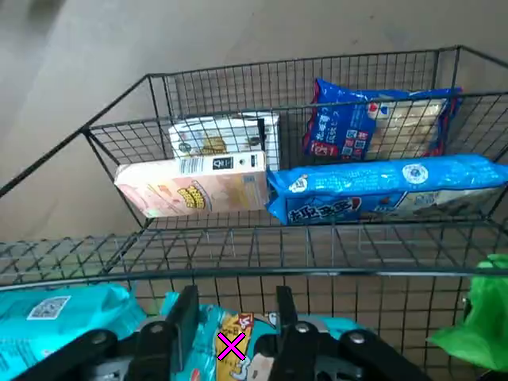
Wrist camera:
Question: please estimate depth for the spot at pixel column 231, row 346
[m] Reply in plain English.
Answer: The camera is 0.151 m from the spot at pixel column 231, row 346.

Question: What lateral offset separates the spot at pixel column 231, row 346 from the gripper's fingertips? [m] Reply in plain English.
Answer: About 0.003 m left, I think.

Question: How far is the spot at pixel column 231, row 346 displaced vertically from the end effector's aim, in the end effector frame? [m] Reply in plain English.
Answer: Shift 0.021 m down to line up.

